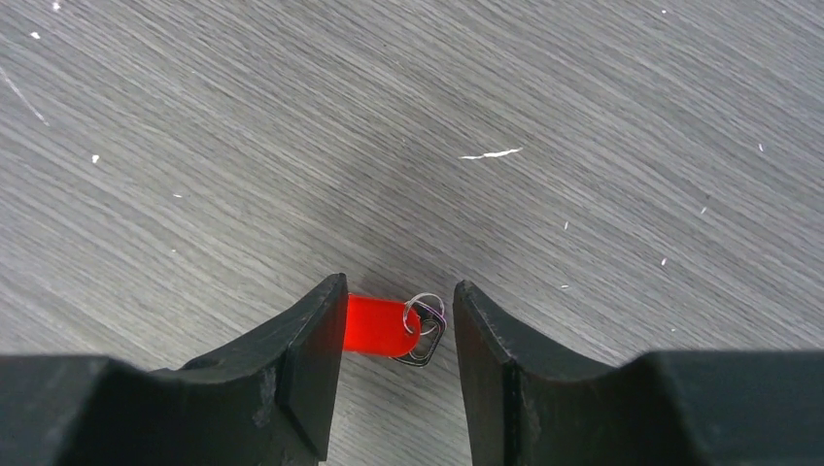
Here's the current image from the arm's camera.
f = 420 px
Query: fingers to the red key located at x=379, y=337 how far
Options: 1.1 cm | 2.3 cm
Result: 2.3 cm
